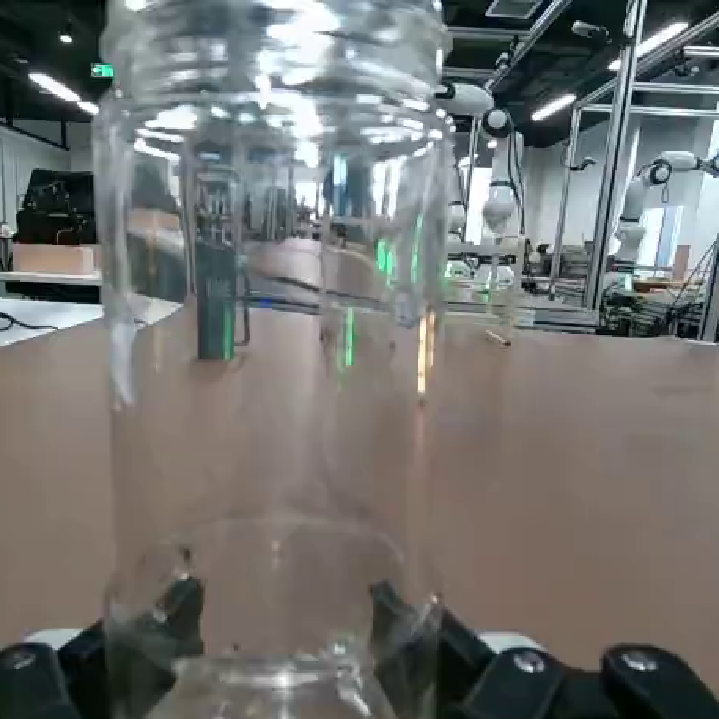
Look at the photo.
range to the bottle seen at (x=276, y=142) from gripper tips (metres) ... 0.111
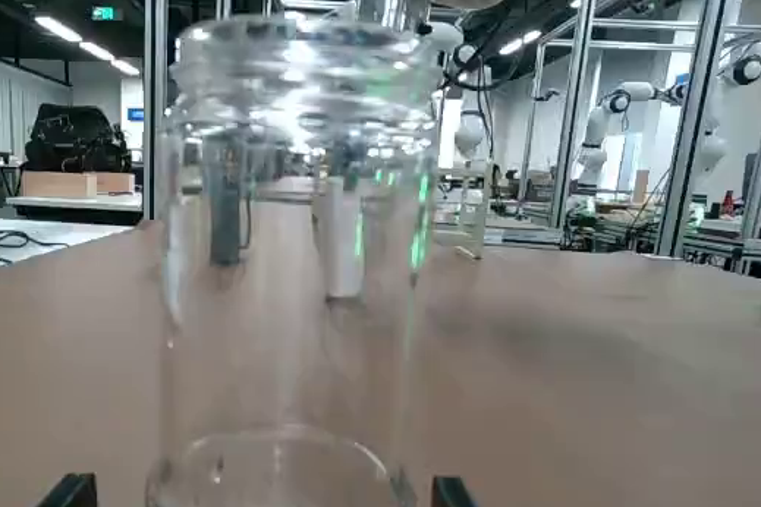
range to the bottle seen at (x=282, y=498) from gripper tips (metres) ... 0.047
